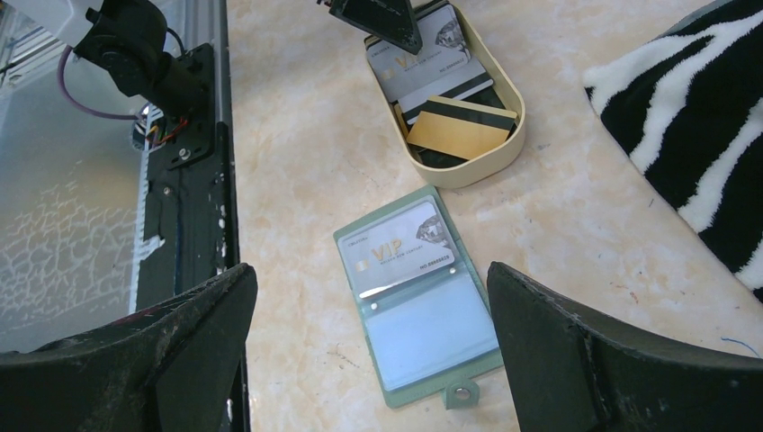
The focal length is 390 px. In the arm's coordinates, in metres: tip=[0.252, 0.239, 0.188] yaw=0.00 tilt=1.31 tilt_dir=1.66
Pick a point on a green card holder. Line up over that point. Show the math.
Green card holder: pixel (423, 306)
Where the gripper would land: (445, 332)
Error right in the image ≈ -0.016 m
Error up in the image ≈ 0.021 m
Image right, in the arm's axes = (cos(yaw), sin(yaw)) = (cos(0.00), sin(0.00)) = (1.000, 0.000)
Image up, in the arm's axes = (-sin(yaw), cos(yaw)) = (0.000, 1.000)
Move = error right × image right + error up × image up = -0.016 × (1.000, 0.000) + 0.021 × (0.000, 1.000) = (-0.016, 0.021) m
New position = tip + move = (0.252, 0.239) + (-0.016, 0.021) = (0.236, 0.260) m
Distance to move = √((-0.016)² + 0.021²) = 0.026 m
Lined up to begin with (within 0.02 m)? 0.026 ≥ 0.02, so no
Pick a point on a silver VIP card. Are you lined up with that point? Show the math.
Silver VIP card: pixel (395, 247)
Where the gripper would land: (445, 332)
Error right in the image ≈ -0.036 m
Error up in the image ≈ 0.070 m
Image right, in the arm's axes = (cos(yaw), sin(yaw)) = (cos(0.00), sin(0.00)) = (1.000, 0.000)
Image up, in the arm's axes = (-sin(yaw), cos(yaw)) = (0.000, 1.000)
Move = error right × image right + error up × image up = -0.036 × (1.000, 0.000) + 0.070 × (0.000, 1.000) = (-0.036, 0.070) m
New position = tip + move = (0.252, 0.239) + (-0.036, 0.070) = (0.216, 0.309) m
Distance to move = √((-0.036)² + 0.070²) = 0.079 m
Lined up (within 0.02 m)? 0.079 ≥ 0.02, so no
